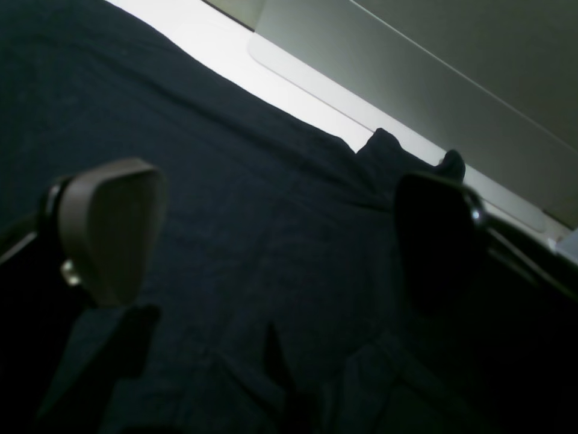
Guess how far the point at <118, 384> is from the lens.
around 19.1 cm
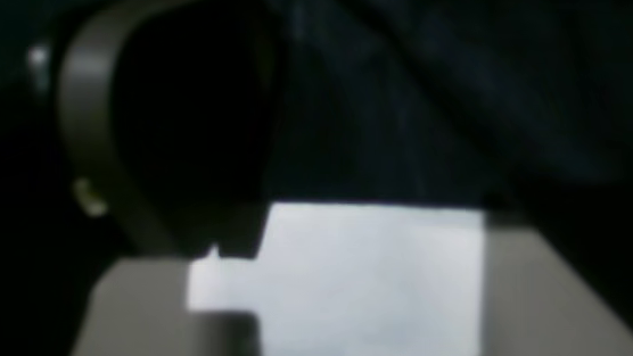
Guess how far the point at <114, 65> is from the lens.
around 6.2 cm
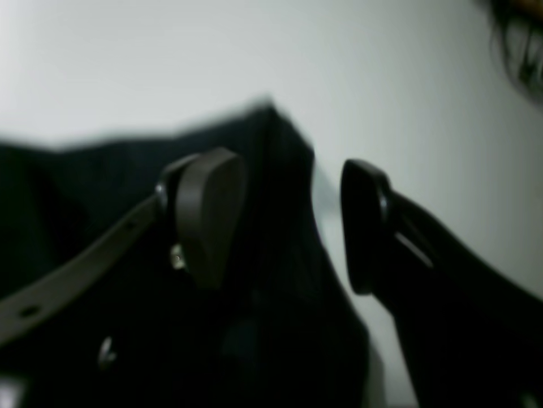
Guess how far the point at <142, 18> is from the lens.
around 22.7 cm
